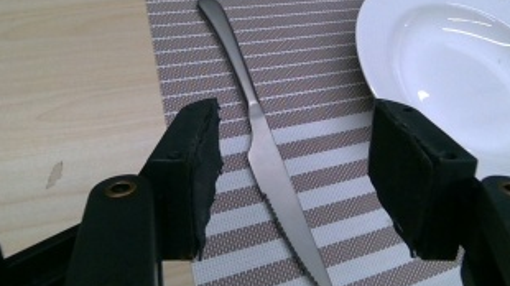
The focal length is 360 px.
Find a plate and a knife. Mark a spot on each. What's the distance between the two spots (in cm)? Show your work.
Plate: at (468, 56), depth ≈ 30.6 cm
Knife: at (267, 165), depth ≈ 22.5 cm
Gap across the image ≈ 19.1 cm
Depth gap = 30.6 - 22.5 = 8.1 cm
Distance = √(gap across the image² + depth gap²) = √(19.1² + 8.1²) = 20.7 cm
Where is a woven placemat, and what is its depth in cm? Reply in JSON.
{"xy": [292, 10], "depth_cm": 30.4}
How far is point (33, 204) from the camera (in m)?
0.190
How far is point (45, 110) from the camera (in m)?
0.217
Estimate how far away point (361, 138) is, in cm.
25.0
